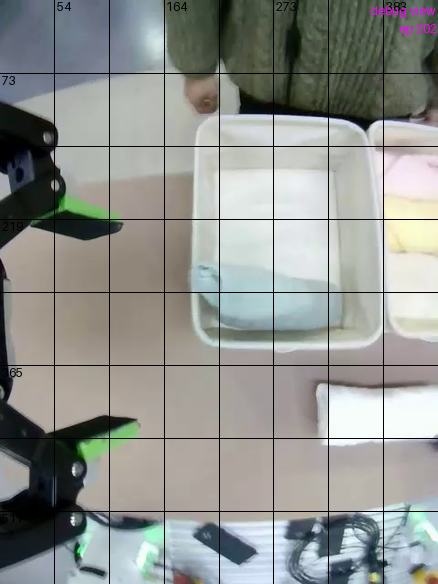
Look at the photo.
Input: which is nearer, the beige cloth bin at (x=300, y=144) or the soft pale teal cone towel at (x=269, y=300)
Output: the soft pale teal cone towel
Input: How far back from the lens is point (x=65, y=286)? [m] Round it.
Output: 0.52 metres
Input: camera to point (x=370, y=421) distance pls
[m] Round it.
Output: 0.40 metres
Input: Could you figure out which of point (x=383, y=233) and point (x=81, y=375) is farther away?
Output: point (x=81, y=375)
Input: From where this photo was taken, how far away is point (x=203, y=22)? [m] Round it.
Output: 0.37 metres
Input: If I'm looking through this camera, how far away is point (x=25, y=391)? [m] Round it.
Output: 0.51 metres
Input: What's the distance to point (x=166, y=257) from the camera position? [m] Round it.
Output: 0.51 metres
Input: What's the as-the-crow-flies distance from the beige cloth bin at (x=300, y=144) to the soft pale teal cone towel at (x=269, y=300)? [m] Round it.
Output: 0.23 metres
